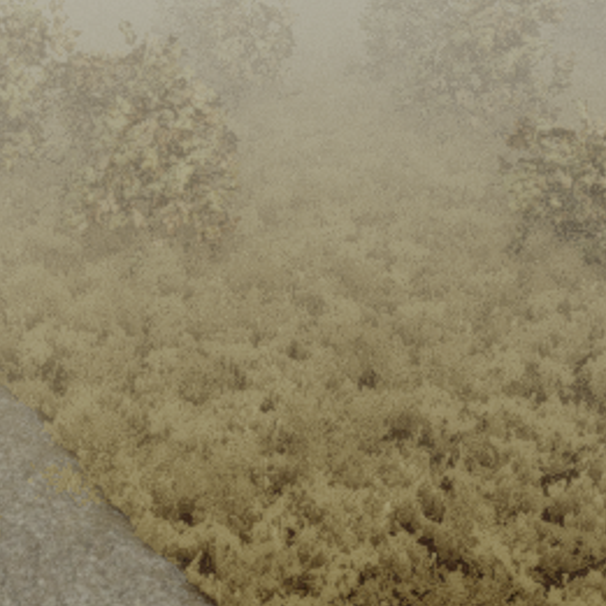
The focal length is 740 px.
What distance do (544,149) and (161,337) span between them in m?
6.46

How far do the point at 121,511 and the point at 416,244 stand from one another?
6351mm

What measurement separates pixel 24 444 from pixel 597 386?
6.45m

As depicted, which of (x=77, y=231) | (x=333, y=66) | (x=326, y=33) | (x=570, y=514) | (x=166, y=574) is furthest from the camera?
(x=326, y=33)

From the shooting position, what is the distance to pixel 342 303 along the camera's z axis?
365 inches

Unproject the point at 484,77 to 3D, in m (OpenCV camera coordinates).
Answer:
(3.61, -4.71, 15.83)

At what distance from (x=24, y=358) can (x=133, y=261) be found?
257 cm

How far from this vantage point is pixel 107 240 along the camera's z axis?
34.5 feet

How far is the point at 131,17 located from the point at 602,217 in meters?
18.8

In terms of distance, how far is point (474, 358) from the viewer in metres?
8.91

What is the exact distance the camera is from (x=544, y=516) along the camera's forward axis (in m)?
7.57

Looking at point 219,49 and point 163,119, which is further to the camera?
point 219,49

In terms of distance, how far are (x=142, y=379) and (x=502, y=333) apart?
13.9ft

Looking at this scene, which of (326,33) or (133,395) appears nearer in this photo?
(133,395)

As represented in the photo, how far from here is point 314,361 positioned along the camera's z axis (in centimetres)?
851

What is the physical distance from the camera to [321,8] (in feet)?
87.3

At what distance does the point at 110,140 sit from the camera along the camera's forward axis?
10.2m

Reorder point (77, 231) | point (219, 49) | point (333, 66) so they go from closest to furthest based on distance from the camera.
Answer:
point (77, 231) < point (219, 49) < point (333, 66)

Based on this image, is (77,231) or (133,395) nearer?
(133,395)

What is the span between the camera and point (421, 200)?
1282 centimetres

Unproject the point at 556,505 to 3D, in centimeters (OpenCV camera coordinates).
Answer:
(223, 181, 751)

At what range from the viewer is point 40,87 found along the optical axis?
11.6 m

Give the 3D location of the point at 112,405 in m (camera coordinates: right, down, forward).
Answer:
(-2.04, 1.06, 7.73)
